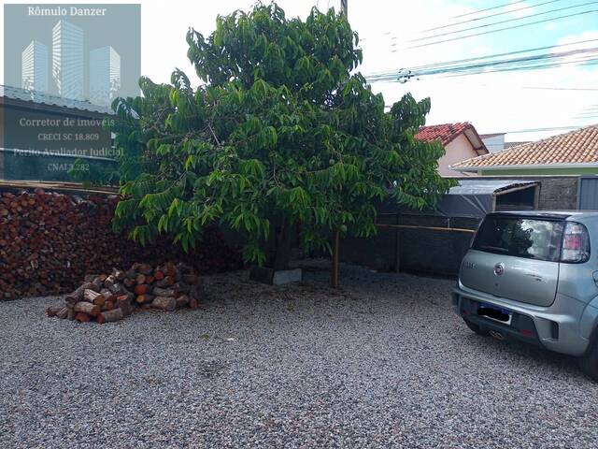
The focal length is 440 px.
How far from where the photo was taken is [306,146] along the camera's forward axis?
589cm

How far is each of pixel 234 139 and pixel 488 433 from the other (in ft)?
13.6

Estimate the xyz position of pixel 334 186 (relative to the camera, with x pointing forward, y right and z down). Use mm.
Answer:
(5598, 462, -486)

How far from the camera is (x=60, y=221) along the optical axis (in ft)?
21.0

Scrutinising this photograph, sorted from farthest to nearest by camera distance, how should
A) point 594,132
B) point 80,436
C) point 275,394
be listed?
1. point 594,132
2. point 275,394
3. point 80,436

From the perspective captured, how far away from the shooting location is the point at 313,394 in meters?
3.49

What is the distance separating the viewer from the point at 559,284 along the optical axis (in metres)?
3.75

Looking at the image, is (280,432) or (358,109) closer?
(280,432)

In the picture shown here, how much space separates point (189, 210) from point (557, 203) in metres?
7.58

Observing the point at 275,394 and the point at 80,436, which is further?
the point at 275,394

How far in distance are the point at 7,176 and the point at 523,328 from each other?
7656mm

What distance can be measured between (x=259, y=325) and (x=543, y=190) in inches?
274

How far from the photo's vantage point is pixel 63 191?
21.8 feet

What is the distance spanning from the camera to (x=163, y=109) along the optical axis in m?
6.09

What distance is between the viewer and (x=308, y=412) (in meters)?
3.19

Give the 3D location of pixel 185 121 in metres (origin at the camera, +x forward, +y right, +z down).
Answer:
(5.76, -1.50, -1.36)

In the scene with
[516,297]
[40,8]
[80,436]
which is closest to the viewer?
[80,436]

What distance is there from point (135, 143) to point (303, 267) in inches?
179

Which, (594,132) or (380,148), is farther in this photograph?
(594,132)

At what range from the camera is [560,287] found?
3.75 meters

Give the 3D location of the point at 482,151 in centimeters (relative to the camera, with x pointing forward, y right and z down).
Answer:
(2181, 918, -367)

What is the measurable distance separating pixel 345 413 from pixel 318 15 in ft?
18.1

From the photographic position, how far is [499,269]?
4266mm
